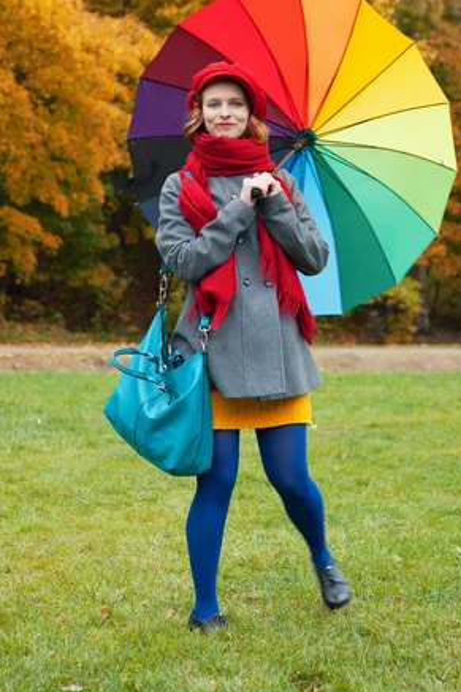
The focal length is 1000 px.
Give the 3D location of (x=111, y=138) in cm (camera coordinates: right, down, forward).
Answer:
(-208, -364, 1741)

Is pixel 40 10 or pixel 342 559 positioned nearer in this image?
pixel 342 559

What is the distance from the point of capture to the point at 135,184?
177 inches

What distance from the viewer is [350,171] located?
4.27 meters

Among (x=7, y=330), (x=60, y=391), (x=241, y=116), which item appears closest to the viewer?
(x=241, y=116)

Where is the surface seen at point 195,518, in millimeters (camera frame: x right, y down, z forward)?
(-133, 658, 3861)

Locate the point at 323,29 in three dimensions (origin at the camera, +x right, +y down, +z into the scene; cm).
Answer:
(40, -136, 425)

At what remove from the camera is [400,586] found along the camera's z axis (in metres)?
4.55

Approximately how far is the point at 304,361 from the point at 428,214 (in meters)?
1.05

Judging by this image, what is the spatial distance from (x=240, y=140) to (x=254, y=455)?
4505 mm

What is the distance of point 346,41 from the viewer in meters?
4.26

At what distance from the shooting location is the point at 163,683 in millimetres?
3341

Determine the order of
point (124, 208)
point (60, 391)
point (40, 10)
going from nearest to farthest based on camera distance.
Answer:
point (60, 391)
point (40, 10)
point (124, 208)

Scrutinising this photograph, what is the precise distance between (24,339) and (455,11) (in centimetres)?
1426

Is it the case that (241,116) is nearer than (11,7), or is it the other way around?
(241,116)

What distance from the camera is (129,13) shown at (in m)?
20.4

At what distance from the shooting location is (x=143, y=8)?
21.8 meters

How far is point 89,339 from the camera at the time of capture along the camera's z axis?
21.8 metres

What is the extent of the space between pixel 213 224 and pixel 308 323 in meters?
0.59

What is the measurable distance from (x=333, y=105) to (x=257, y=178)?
838 millimetres

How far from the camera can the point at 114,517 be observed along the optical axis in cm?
575

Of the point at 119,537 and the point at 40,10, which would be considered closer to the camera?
the point at 119,537

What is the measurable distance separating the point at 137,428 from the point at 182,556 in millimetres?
1491
